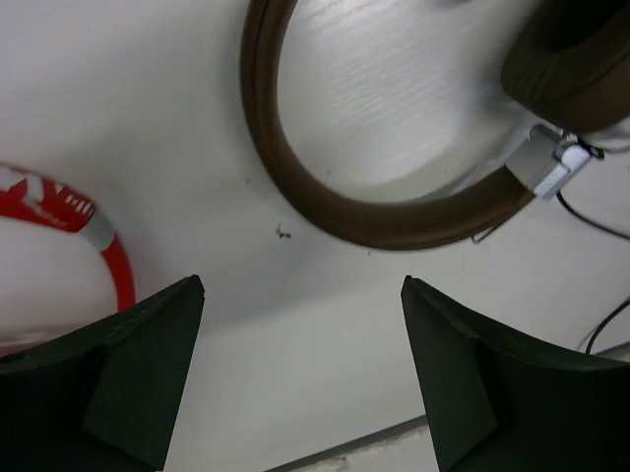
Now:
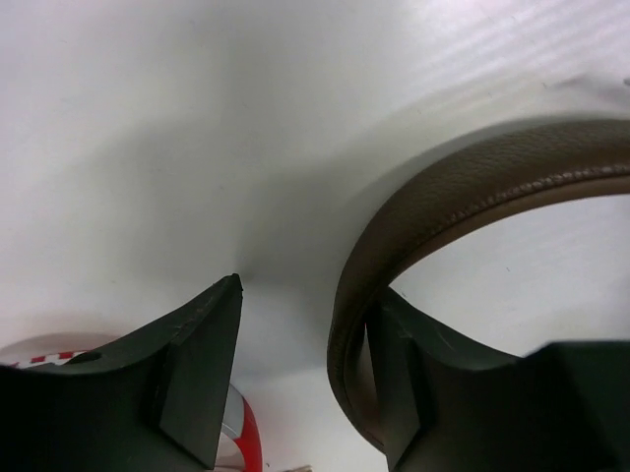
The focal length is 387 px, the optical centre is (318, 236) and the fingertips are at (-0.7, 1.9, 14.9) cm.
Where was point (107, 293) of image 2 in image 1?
out of view
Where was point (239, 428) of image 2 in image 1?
[107, 241]
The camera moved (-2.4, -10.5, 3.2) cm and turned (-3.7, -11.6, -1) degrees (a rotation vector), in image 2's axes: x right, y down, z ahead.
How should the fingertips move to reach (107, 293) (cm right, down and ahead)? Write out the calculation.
In image 1: out of view, so can't triangulate
Depth ≈ 16.3 cm
Right of the camera = (x - centre x) * depth / focal length = (107 - 318) * 16.3 / 387 = -8.9 cm
Down from the camera = (y - centre y) * depth / focal length = (293 - 236) * 16.3 / 387 = 2.4 cm
Offset = (right, down, depth) - fingertips = (-8.9, 2.4, 16.3) - (-0.7, 1.9, 14.9) = (-8.2, 0.5, 1.4) cm
Is that point where the fingertips would close? no
